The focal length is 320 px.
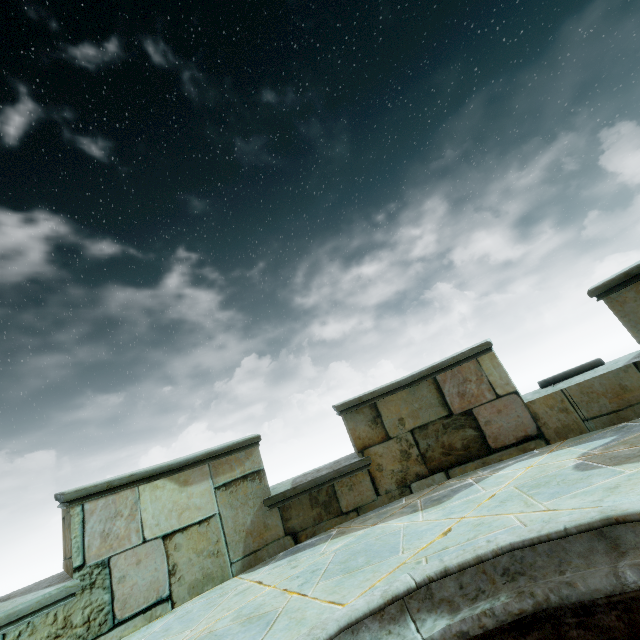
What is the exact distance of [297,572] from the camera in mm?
2920

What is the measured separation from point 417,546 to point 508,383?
107 inches

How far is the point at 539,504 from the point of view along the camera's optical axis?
88.6 inches

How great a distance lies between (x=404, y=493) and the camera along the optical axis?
14.1 feet

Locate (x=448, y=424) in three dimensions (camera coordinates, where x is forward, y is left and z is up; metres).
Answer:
(4.44, -1.78, -1.45)

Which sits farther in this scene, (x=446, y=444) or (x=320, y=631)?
(x=446, y=444)

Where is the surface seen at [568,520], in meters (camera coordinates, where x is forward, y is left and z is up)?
(1.71, -1.33, -1.07)

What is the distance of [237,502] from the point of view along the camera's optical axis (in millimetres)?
4059

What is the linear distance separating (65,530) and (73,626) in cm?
90

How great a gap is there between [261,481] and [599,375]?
4336 mm

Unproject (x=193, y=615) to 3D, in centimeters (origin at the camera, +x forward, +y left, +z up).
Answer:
(289, 114, -267)

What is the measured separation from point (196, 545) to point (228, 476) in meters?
0.77

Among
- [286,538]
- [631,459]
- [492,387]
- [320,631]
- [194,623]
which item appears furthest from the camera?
[492,387]

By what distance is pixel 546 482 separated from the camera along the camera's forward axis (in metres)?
2.64

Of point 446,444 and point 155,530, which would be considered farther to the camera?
point 446,444

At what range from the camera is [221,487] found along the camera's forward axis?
161 inches

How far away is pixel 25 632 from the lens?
2.73 meters

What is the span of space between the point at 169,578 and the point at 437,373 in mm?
4074

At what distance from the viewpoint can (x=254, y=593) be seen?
2.82 meters

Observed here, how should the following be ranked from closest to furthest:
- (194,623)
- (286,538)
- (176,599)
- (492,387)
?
(194,623)
(176,599)
(286,538)
(492,387)

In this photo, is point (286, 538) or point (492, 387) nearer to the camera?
point (286, 538)

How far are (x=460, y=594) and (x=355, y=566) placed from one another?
3.41 ft

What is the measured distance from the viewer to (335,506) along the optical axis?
4289 millimetres
